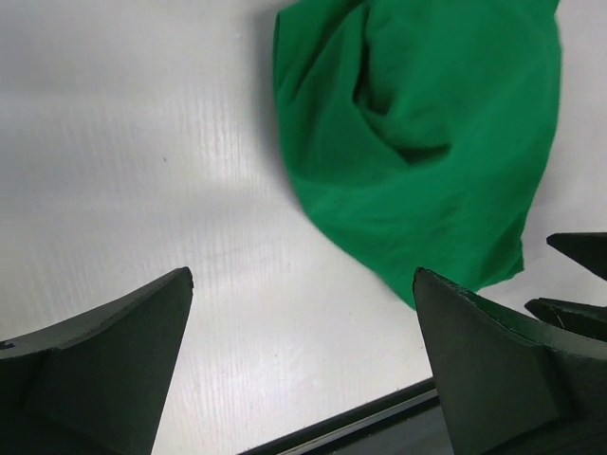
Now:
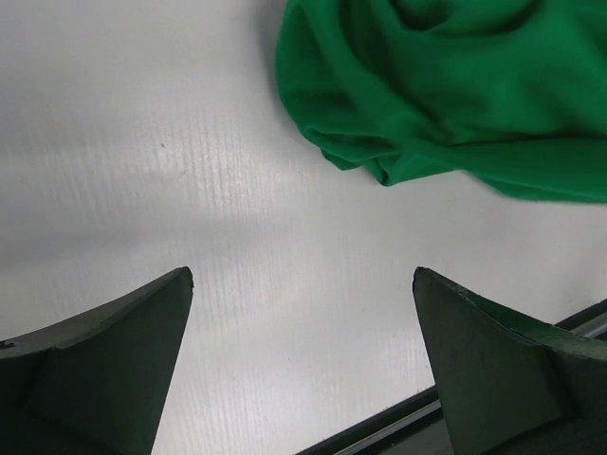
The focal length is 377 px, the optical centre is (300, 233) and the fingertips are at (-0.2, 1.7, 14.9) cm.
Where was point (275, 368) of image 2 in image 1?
[262, 363]
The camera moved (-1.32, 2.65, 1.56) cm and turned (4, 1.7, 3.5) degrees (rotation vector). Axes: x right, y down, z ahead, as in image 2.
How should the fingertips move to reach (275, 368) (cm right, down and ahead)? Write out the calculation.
In image 1: (262, 363)
Lens distortion: small
Corrected for the turn = (262, 363) rotated by (-4, -1.7, -3.5) degrees = (259, 396)
Disparity in y = 396 − 368 = 28 px
Pixels from centre = 396 − 233 = 163 px
Depth = (focal length × move down − pixels from centre × move ahead) / disparity = (377 × 2.65 − 163 × 1.56) / 28 = (999.05 − 254.28) / 28 = 744.77 / 28 = 26.6 cm
Right of the camera = (x − centre x) × depth / focal length = (275 − 300) × 26.6 / 377 = -1.8 cm
Down from the camera = (y − centre y) × depth / focal length = (368 − 233) × 26.6 / 377 = 9.5 cm
From the fingertips = (right, down, depth) − fingertips = (-1.8, 9.5, 26.6) − (-0.2, 1.7, 14.9) = (-1.6, 7.8, 11.7) cm
Between the fingers? no
